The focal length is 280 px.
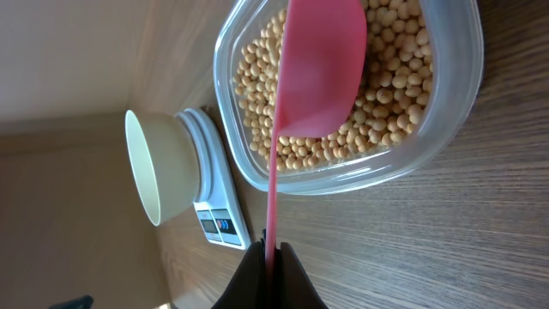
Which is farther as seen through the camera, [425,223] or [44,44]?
[44,44]

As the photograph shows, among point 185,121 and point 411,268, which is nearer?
point 411,268

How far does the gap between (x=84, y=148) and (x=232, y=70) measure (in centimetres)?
103.3

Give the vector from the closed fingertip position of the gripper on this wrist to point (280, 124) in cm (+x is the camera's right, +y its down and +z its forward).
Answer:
(0.4, -4.7, 1.8)

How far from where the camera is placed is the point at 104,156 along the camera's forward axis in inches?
40.81

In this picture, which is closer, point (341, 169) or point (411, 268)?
point (341, 169)

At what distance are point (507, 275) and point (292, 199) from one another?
0.576 feet

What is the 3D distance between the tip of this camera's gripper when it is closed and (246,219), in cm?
29.3

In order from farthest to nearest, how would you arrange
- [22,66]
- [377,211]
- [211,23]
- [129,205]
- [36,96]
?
[129,205], [36,96], [22,66], [211,23], [377,211]

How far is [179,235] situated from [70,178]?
0.528 m

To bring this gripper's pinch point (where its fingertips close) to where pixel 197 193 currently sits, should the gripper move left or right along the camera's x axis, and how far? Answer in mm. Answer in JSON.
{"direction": "left", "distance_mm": 103}

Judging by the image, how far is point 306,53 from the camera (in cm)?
10.5

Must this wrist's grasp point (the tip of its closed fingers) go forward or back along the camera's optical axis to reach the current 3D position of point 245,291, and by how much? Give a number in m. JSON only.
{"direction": "back", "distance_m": 0.033}

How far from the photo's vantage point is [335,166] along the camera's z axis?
143mm

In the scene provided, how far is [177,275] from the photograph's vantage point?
0.877m

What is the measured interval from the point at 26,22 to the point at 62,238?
71.1 cm

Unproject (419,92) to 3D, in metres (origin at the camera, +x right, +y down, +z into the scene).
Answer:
(0.066, -0.027, 0.123)

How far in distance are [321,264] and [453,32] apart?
0.235m

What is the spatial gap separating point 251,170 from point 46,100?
94.3 centimetres

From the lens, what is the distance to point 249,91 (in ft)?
0.630

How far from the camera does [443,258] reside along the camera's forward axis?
16.7 cm

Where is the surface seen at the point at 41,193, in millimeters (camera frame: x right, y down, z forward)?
(-763, 131, 912)

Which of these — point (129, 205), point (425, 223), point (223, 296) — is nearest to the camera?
point (223, 296)

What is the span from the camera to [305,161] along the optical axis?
0.542 ft

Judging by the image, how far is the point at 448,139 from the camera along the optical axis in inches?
3.53

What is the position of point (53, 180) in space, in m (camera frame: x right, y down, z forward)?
(-0.741, 0.091, 0.935)

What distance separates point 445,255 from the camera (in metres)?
0.165
